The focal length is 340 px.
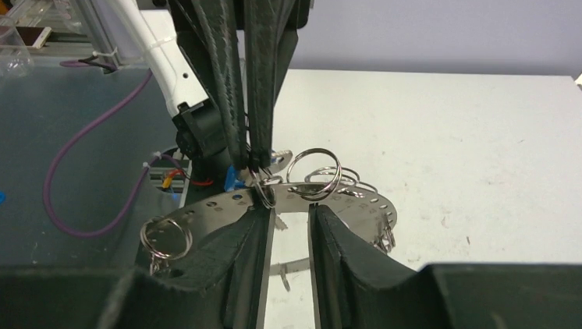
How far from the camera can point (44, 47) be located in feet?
2.449

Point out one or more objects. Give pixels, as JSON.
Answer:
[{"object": "keyring", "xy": [333, 184]}]

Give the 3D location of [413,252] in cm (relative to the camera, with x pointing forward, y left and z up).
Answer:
(48.5, -17.7, -12.8)

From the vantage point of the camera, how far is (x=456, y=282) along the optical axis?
0.107 ft

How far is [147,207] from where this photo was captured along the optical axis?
20.38 inches

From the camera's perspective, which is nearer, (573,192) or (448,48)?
(573,192)

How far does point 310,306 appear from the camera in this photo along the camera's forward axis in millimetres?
437

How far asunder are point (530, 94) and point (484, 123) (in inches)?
6.25

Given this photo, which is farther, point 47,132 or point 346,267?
point 47,132

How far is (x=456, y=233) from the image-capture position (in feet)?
1.656

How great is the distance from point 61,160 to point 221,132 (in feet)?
1.044

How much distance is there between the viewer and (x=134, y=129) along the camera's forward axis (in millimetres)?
615

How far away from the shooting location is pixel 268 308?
0.434 meters

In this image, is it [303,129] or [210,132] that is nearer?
[210,132]

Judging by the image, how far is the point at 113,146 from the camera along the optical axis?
589mm

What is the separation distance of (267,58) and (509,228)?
0.548 m

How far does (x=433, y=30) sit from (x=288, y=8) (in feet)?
2.167

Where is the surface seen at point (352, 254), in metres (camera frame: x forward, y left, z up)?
(0.088, -0.016, -0.023)
